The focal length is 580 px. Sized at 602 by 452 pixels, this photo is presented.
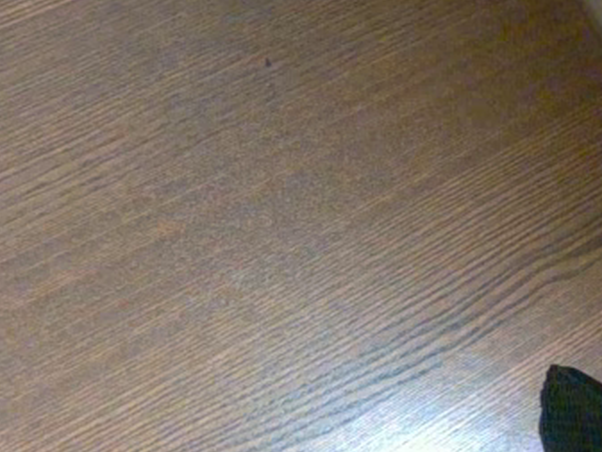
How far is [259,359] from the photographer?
0.306 m

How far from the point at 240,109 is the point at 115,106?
69 mm

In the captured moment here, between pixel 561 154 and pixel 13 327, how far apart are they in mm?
327

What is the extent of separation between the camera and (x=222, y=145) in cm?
31.5

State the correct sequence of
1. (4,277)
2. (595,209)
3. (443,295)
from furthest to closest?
(595,209) → (443,295) → (4,277)

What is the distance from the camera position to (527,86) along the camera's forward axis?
1.207ft

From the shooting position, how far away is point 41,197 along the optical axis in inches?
11.33

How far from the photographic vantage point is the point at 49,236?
286mm

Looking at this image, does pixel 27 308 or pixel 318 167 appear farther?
pixel 318 167

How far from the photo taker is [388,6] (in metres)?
0.352

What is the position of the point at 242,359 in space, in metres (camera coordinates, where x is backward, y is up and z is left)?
(-0.303, -0.069, 0.031)

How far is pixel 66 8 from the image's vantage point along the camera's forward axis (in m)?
0.303

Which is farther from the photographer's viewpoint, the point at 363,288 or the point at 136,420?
the point at 363,288

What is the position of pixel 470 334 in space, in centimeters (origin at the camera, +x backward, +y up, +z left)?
(-33.7, -6.0, -9.2)

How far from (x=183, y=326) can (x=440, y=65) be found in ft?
0.706

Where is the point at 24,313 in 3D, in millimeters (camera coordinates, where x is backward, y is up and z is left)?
(-279, -44, 139)

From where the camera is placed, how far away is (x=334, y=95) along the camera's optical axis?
0.335m

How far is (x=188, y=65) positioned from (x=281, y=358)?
16.8 centimetres

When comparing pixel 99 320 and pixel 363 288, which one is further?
pixel 363 288

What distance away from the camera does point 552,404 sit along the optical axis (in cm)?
9.4

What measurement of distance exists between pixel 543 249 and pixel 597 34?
148 mm

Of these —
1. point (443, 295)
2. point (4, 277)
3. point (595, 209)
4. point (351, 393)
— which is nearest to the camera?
point (4, 277)

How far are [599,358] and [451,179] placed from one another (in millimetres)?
131
